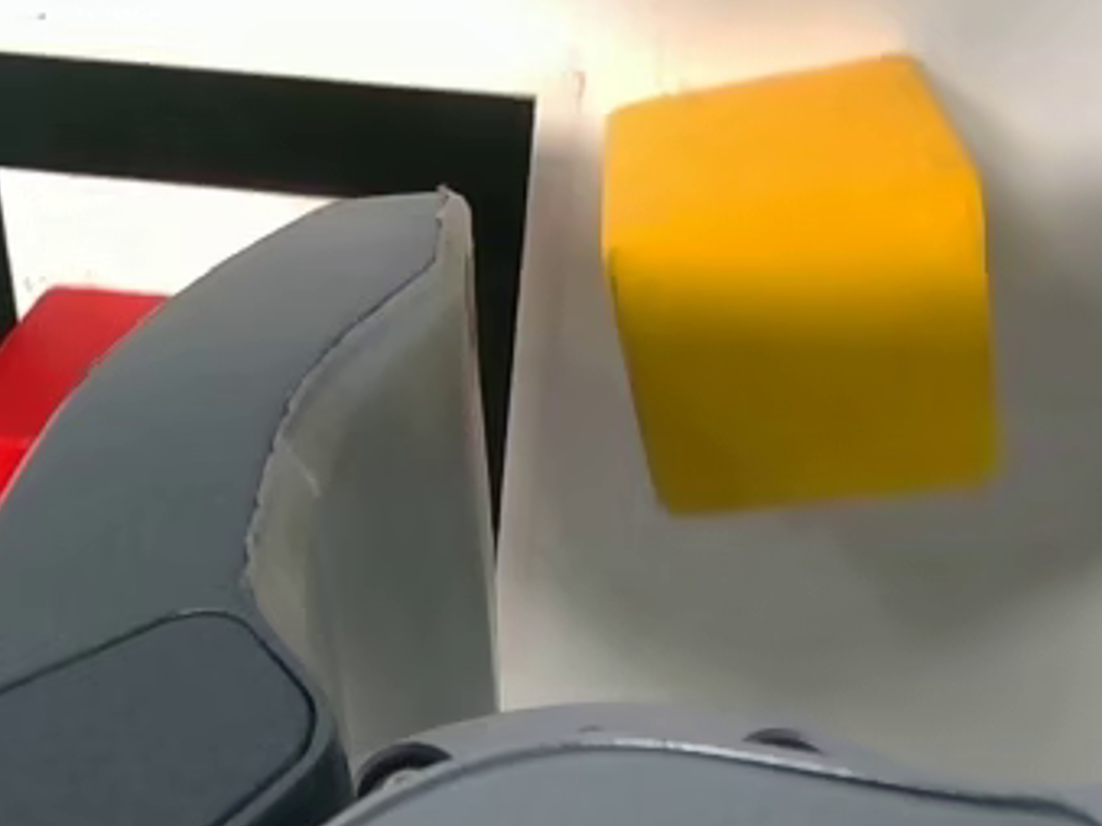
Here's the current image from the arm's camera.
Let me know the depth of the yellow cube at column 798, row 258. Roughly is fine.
14 cm from the camera.

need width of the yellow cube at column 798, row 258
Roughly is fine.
My estimate is 4 cm.

